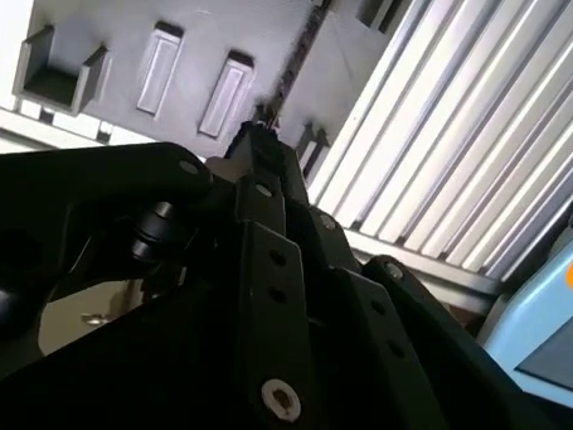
depth at the point at (214,185):
11.2cm
closer: the point at (343,260) or the point at (23,30):
the point at (343,260)
the point at (552,254) vs the point at (258,102) nearer:
the point at (258,102)
sensor-to-point at (471,247) distance:
41.2cm
the point at (446,323) distance to camera:
10.9cm
